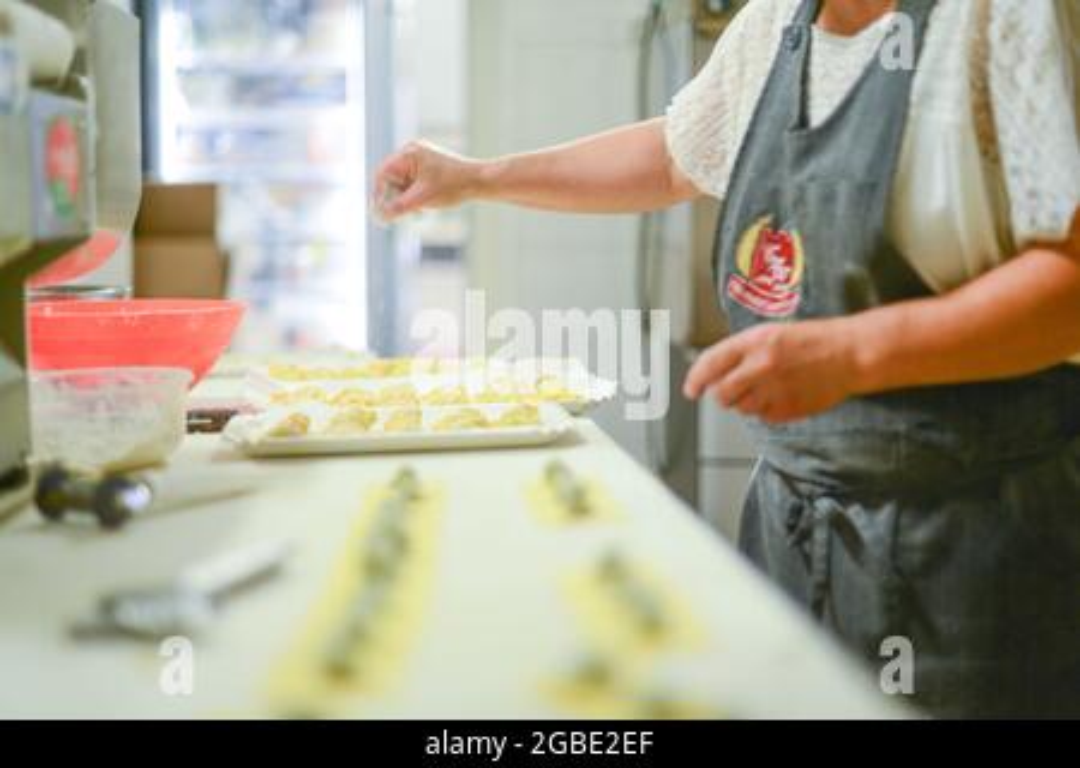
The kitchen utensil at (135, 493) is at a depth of 1.65 m.
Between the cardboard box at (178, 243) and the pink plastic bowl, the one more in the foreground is the pink plastic bowl.
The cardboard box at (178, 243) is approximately 0.23 m in width.
